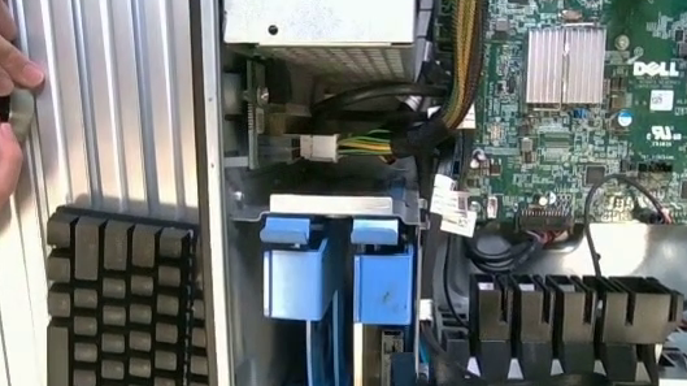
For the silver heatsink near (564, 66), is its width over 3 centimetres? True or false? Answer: true
